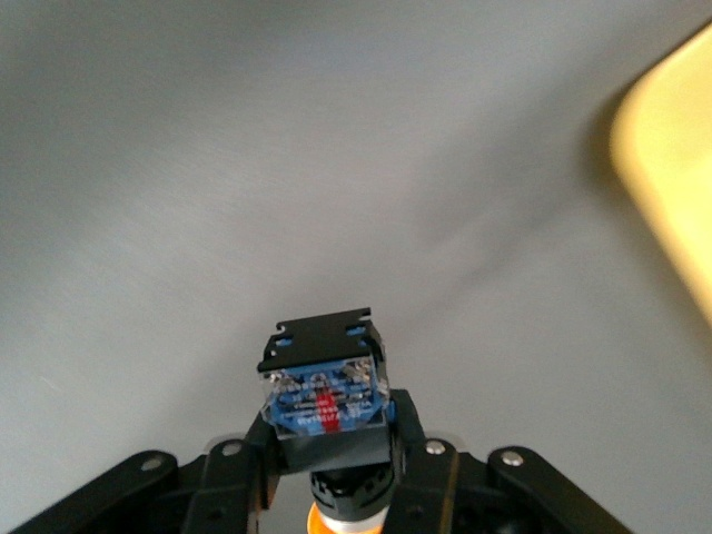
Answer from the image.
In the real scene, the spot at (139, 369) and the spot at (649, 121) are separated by 374 mm, point to point.
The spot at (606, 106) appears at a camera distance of 241 mm.
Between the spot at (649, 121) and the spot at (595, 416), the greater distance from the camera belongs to the spot at (595, 416).
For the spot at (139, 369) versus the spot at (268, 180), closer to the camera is the spot at (268, 180).
